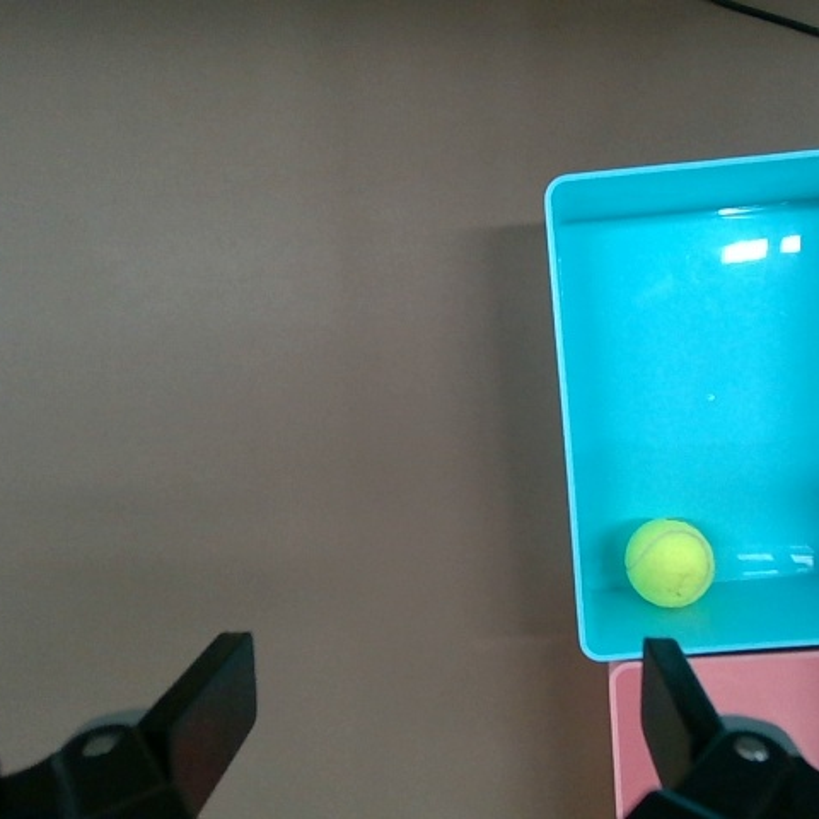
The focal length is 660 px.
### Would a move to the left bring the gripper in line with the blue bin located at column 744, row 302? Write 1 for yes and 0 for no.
0

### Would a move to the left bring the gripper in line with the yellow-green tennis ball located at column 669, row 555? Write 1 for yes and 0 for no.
0

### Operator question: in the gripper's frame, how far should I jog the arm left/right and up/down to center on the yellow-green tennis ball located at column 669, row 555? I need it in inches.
5.5 inches right and 3.2 inches down.

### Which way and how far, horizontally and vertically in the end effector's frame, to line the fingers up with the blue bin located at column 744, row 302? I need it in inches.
8.2 inches right and 4.1 inches up.

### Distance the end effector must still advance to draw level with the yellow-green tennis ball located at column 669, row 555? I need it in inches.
12.2 inches.

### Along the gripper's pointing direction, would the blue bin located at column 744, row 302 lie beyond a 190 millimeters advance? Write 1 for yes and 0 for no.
1

